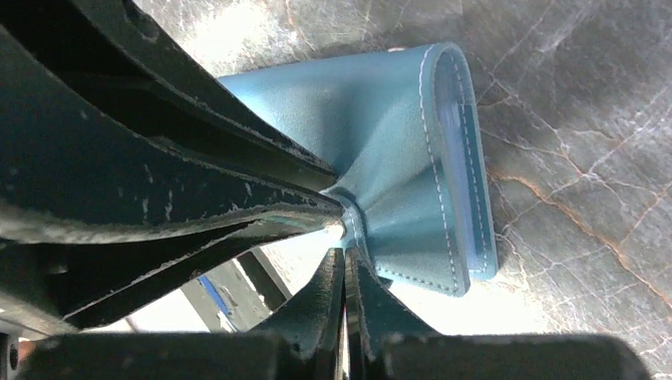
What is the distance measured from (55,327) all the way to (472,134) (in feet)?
0.376

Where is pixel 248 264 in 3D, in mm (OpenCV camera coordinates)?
(-52, 45, 261)

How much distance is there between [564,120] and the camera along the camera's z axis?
0.104m

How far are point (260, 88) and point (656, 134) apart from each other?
0.362ft

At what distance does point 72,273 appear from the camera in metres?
0.097

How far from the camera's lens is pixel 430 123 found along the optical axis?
0.361ft

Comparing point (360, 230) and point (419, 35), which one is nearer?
point (419, 35)

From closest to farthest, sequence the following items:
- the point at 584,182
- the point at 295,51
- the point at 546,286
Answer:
the point at 584,182 → the point at 546,286 → the point at 295,51

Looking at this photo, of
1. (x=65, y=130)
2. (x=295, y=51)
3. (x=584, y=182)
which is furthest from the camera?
(x=295, y=51)

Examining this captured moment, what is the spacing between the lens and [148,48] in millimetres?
80

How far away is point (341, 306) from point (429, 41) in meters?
0.074

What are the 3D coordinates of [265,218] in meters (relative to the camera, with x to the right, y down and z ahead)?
(-0.019, 0.008, 0.116)

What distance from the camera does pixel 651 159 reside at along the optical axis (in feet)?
0.311

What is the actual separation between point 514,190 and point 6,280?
0.379 feet

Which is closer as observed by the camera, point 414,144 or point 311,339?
point 311,339

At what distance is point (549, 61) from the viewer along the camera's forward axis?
0.100 metres

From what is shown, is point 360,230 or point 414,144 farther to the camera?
point 360,230

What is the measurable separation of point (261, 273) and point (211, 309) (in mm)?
91

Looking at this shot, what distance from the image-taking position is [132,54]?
74 millimetres

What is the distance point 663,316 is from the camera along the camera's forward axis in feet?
0.355

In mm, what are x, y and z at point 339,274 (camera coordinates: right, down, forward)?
(1, 22, 113)

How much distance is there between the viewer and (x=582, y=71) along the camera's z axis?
0.097 m

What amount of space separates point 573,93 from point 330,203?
7.2 cm
